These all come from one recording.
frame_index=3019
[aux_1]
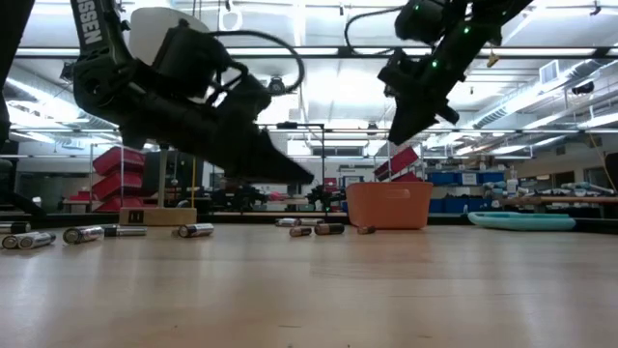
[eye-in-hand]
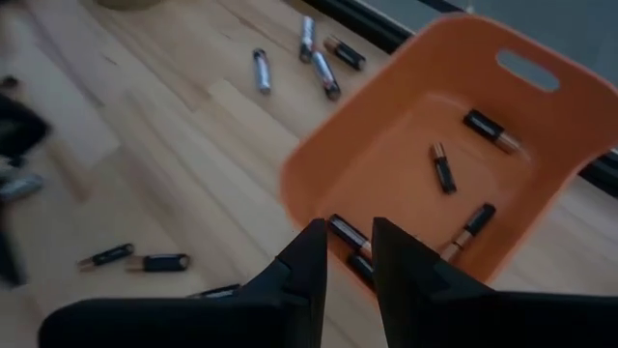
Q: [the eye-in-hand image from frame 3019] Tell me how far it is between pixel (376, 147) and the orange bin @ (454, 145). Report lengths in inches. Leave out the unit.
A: 3
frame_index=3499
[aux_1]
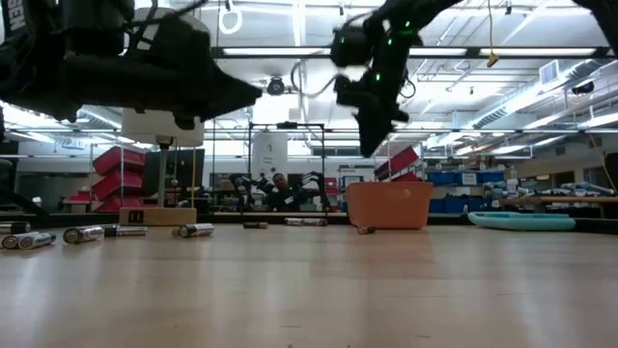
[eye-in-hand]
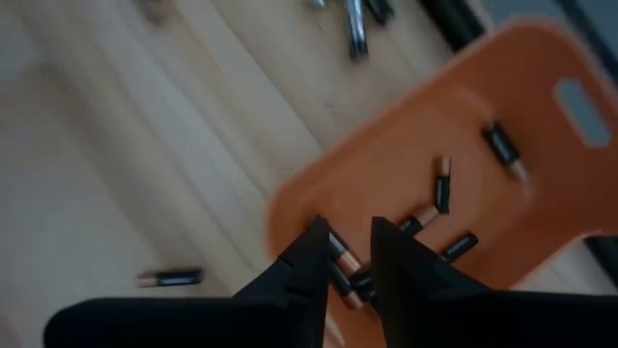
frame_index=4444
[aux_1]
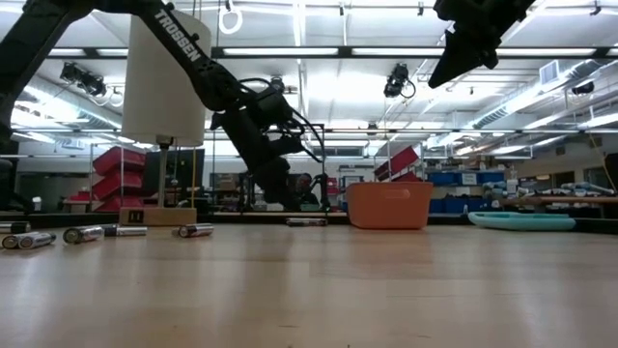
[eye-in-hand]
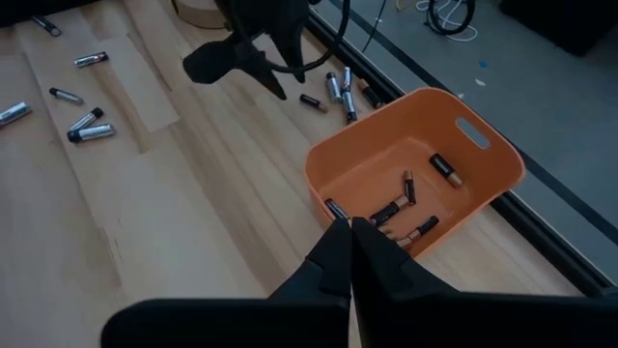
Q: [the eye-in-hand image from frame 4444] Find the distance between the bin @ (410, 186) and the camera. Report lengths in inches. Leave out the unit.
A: 15
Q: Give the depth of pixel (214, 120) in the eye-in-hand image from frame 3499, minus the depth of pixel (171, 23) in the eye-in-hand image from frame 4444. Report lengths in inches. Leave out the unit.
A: -11
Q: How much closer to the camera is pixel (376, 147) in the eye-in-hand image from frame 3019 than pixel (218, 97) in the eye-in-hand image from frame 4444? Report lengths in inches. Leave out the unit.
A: 6
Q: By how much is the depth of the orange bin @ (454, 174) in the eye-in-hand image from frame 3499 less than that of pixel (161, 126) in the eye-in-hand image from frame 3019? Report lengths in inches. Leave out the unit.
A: 3
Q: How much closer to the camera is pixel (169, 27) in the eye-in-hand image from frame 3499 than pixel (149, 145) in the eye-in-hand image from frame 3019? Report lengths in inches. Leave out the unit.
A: 3
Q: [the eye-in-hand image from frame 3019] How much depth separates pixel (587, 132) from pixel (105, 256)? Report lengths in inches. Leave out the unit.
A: 2
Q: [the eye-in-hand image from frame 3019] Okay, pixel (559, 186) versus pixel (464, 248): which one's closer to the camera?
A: pixel (559, 186)
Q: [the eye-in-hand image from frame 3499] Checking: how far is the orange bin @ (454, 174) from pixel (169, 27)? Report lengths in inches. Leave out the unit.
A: 9
